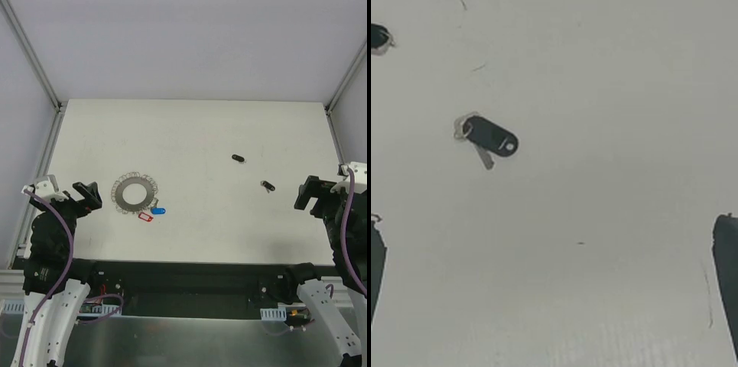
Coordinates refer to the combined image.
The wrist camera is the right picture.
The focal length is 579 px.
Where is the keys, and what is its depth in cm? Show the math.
Pixel: (491, 138)
Endpoints: (464, 116), (508, 158)
Apparent size = √((508 - 464)² + (158 - 116)²) = 61 px
Real size ≈ 5.0 cm
Distance from the camera = focal length × real size / apparent size = 579 × 5.0 / 61 = 47.5 cm
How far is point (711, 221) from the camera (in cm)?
43.4
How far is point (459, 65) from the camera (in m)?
0.494
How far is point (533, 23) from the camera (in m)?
0.508
